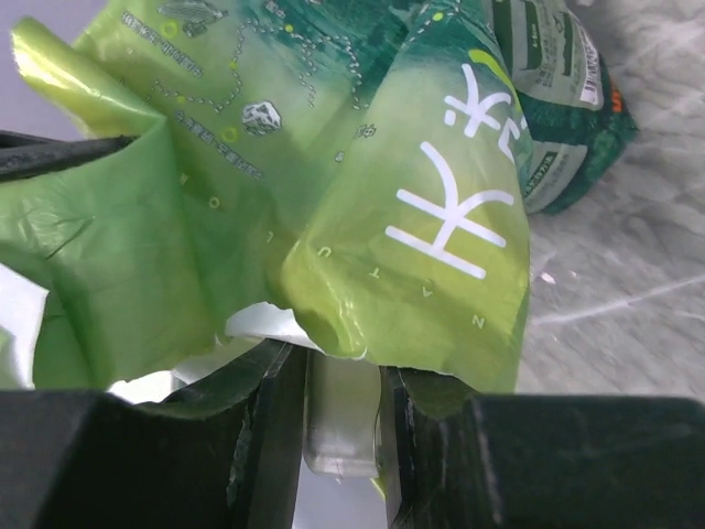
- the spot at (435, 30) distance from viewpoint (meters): 0.132
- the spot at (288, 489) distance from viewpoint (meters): 0.098
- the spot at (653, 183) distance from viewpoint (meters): 0.201
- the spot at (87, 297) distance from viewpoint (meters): 0.100
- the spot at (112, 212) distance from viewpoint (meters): 0.106
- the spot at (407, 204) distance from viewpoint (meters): 0.112
